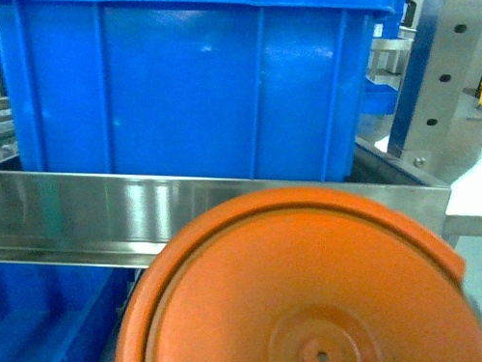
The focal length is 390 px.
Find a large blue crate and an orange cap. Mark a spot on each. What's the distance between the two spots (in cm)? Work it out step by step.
Large blue crate: at (181, 84), depth ≈ 34.5 cm
Orange cap: at (318, 335), depth ≈ 13.5 cm
Difference in the image plane ≈ 17.9 cm
Depth difference = 34.5 - 13.5 = 21.0 cm
Distance = √(difference in the image plane² + depth difference²) = √(17.9² + 21.0²) = 27.6 cm
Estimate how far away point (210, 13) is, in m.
0.323
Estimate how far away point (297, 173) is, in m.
0.377
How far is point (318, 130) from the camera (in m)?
0.360
